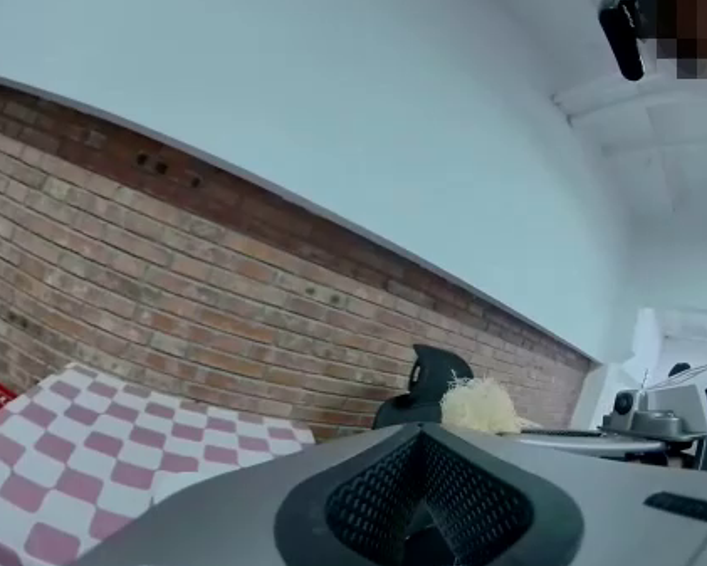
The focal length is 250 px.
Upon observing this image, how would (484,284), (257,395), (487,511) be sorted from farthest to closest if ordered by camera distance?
(484,284) → (257,395) → (487,511)

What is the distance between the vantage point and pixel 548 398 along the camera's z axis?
4.690 ft

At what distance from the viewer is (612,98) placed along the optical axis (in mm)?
822

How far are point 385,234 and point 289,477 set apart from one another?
743mm

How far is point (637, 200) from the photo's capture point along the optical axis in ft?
4.872

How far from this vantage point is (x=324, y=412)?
87.6 centimetres

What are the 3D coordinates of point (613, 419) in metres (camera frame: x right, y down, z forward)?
(0.192, 0.105, 0.114)

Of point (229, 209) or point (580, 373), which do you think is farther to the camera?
point (580, 373)

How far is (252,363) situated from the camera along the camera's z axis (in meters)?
0.795

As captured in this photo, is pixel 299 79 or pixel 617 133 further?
pixel 617 133

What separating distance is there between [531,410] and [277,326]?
1.713 m

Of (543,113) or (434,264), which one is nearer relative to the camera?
(434,264)

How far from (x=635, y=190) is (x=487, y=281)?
228.4 centimetres

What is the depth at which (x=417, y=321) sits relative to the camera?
991 mm

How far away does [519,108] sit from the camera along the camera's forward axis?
97.5 cm

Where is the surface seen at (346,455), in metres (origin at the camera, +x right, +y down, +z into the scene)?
(-0.005, 0.065, 0.085)

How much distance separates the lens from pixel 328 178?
2.325ft

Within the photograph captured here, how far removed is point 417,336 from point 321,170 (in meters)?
0.702

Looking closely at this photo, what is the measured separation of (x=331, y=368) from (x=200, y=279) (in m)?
0.508

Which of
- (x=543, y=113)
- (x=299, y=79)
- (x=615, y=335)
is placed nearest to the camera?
(x=299, y=79)

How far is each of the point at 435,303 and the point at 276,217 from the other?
0.684 meters

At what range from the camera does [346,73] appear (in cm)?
70.1

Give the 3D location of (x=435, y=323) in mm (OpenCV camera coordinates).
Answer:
(342, 171, 1021)
